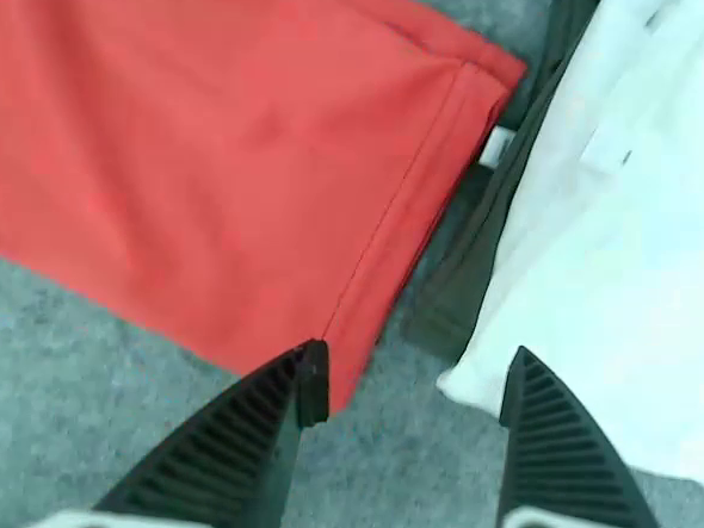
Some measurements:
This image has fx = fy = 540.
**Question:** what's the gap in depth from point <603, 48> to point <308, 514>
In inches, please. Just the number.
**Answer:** 3.0

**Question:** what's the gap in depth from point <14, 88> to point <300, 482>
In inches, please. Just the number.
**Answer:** 1.6

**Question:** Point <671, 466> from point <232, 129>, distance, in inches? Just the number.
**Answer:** 7.8

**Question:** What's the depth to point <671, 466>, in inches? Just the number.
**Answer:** 7.3

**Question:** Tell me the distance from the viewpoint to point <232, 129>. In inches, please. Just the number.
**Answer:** 7.9

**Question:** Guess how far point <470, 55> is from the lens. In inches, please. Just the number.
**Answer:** 7.7

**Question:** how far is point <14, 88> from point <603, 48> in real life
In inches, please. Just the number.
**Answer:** 7.7

